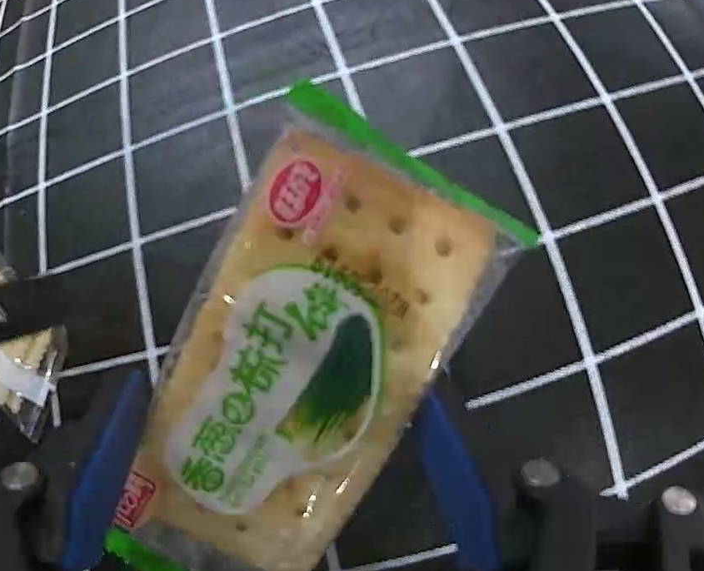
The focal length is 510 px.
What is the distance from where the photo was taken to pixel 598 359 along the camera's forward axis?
0.603 ft

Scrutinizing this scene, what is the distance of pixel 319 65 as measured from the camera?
0.23 meters

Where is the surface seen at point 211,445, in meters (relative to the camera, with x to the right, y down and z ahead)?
(-0.032, 0.038, 0.112)

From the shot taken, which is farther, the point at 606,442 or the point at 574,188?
the point at 574,188

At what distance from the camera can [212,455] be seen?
0.369 ft

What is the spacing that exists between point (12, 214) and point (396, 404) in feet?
0.78

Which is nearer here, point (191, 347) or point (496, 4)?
point (191, 347)

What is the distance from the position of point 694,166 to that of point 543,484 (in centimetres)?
19.3

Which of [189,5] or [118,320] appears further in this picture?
[189,5]

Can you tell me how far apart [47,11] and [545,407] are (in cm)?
37.8

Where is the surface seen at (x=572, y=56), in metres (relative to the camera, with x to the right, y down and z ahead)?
(0.111, -0.107, 0.214)

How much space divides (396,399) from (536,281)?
0.352 feet

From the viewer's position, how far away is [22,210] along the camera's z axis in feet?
0.76

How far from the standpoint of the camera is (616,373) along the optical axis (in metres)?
0.18

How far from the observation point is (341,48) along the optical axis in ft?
0.75

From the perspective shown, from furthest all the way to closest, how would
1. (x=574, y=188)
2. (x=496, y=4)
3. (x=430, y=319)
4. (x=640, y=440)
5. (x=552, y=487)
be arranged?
(x=496, y=4) → (x=574, y=188) → (x=640, y=440) → (x=430, y=319) → (x=552, y=487)

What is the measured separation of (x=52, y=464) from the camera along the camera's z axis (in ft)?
0.24

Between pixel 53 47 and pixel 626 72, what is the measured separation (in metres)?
0.33

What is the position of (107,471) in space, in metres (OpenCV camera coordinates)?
(-0.043, 0.035, 0.081)

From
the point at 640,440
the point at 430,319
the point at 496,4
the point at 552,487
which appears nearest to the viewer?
the point at 552,487

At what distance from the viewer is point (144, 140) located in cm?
23.1

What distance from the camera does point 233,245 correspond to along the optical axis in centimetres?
11.2

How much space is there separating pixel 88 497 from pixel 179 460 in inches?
1.67
